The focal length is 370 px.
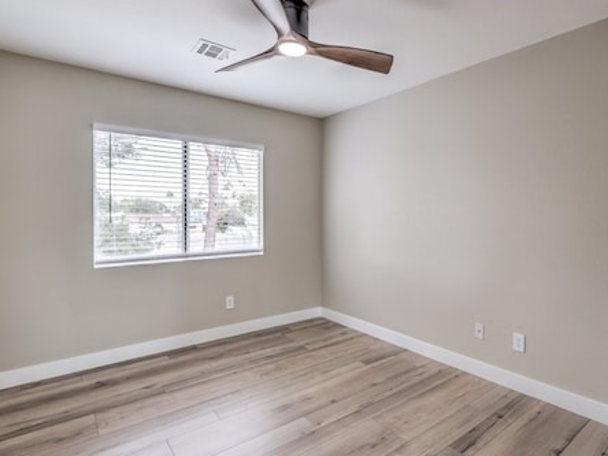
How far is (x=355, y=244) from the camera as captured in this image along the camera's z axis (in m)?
4.03

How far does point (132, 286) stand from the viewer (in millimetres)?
3428

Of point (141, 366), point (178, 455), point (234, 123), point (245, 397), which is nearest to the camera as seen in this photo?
point (178, 455)

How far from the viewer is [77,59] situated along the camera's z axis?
299cm

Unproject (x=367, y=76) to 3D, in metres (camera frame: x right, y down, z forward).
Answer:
(0.54, -1.27, 3.02)

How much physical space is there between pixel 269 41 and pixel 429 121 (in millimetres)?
1480

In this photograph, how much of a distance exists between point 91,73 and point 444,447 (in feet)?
11.9

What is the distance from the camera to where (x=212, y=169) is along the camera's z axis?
382 centimetres

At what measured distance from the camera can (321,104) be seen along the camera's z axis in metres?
3.89

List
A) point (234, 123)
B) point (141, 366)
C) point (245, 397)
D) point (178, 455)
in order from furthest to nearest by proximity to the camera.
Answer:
1. point (234, 123)
2. point (141, 366)
3. point (245, 397)
4. point (178, 455)

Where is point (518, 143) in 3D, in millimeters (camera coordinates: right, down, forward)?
(1522, -603, 2458)

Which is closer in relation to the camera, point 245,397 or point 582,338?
point 582,338

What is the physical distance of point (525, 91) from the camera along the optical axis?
240 cm

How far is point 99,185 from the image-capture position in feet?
10.8

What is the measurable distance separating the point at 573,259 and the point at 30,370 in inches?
153

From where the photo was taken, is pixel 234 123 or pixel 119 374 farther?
pixel 234 123

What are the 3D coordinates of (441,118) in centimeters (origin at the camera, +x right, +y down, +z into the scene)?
(117, -93, 301)

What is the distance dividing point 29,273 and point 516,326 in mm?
3563

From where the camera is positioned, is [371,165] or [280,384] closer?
[280,384]

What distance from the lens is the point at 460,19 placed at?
2.08 metres

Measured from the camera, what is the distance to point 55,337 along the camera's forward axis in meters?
3.16

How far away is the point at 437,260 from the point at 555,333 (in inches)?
40.2

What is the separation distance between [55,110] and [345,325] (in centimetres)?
324
